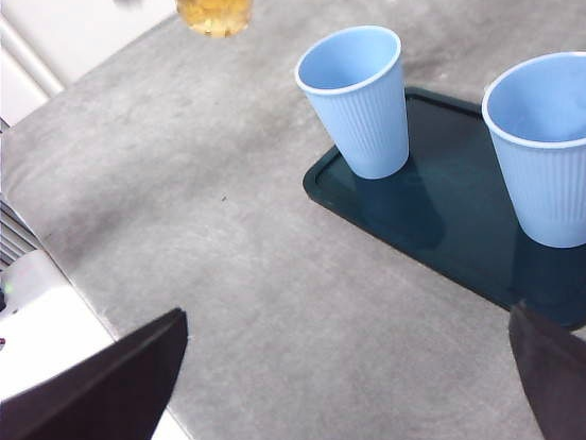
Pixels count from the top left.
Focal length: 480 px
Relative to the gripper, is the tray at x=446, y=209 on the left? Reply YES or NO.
NO.
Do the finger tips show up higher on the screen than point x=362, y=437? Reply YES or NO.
YES.
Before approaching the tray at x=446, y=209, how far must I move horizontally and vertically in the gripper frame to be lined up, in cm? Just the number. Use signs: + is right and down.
7.8, 6.8
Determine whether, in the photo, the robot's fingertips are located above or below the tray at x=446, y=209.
Below.
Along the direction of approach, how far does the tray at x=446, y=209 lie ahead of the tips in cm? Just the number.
24.9
